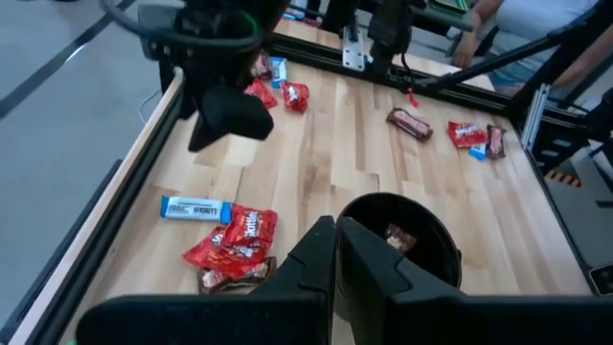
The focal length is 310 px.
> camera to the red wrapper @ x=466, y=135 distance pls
approximately 26.2 in
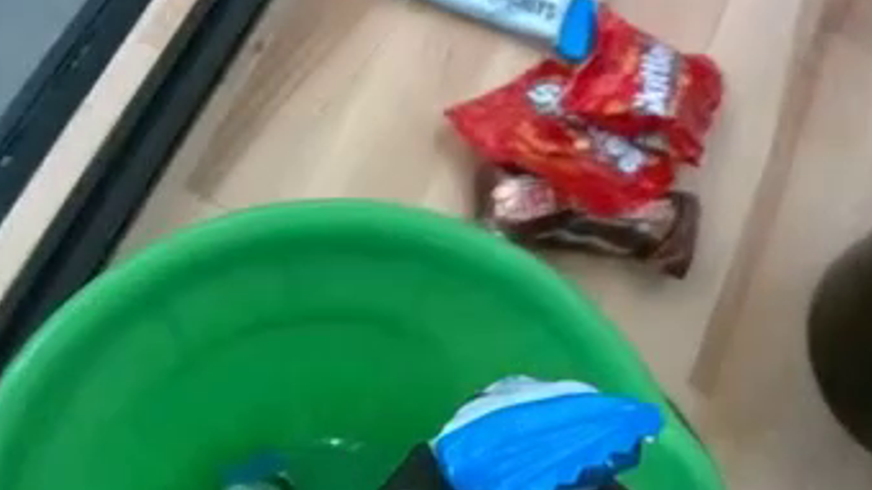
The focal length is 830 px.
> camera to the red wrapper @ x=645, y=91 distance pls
approximately 13.6 in
